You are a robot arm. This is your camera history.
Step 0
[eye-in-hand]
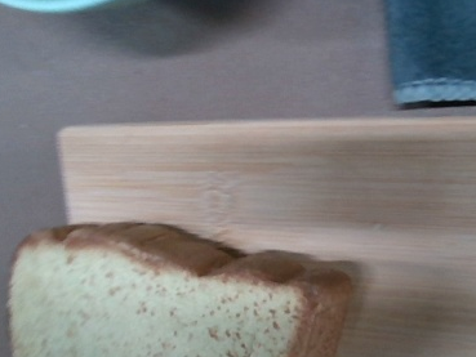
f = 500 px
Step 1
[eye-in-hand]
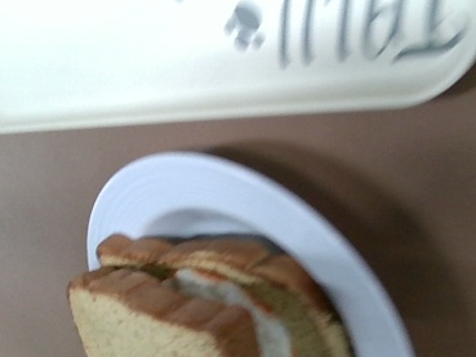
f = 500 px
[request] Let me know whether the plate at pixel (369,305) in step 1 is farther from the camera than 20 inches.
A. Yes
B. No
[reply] B. No
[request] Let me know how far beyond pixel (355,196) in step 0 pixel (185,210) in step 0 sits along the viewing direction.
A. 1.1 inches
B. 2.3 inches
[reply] A. 1.1 inches
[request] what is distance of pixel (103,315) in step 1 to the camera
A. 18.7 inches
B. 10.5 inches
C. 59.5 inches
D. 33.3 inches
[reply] B. 10.5 inches
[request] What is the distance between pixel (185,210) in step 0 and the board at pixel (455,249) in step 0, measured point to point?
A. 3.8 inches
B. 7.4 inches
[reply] A. 3.8 inches
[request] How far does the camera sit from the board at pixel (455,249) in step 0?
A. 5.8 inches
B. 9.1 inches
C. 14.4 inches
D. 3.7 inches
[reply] A. 5.8 inches
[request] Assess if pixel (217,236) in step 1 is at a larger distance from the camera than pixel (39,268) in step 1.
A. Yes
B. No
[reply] B. No
